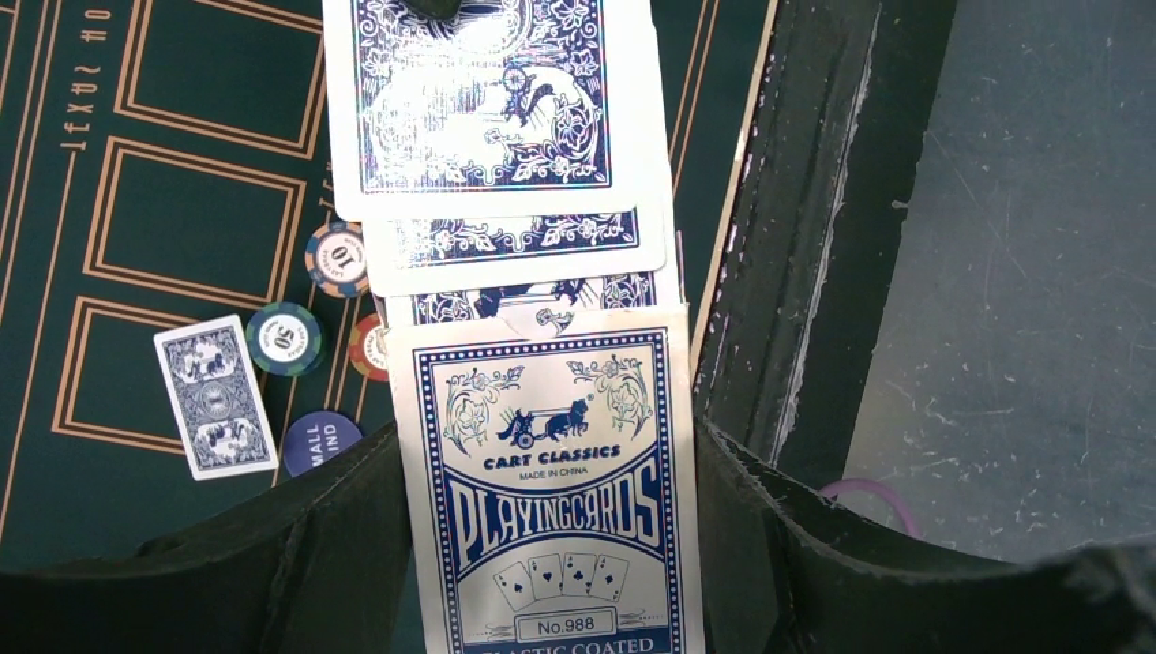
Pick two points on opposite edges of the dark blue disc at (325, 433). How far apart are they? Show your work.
Actual size ~ 4.4 cm
Endpoints: (282, 455), (350, 421)
Size in pixels = sqrt((350 - 282)**2 + (455 - 421)**2) = 76 px
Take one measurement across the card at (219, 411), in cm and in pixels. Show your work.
Actual size ~ 8.7 cm
Endpoints: (195, 324), (236, 473)
Size in pixels = sqrt((236 - 195)**2 + (473 - 324)**2) = 155 px
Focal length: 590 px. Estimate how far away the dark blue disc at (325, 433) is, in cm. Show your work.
Distance from the camera = focal length * actual size / size in pixels = 590 * 4.4 / 76 = 34.2 cm
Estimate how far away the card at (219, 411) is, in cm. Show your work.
Distance from the camera = focal length * actual size / size in pixels = 590 * 8.7 / 155 = 33.1 cm
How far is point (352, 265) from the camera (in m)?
0.323
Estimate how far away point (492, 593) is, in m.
0.129
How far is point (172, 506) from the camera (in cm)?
33.8
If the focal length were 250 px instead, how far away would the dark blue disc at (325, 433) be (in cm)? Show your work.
Distance from the camera = focal length * actual size / size in pixels = 250 * 4.4 / 76 = 14.5 cm
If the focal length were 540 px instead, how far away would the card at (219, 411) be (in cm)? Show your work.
Distance from the camera = focal length * actual size / size in pixels = 540 * 8.7 / 155 = 30.3 cm
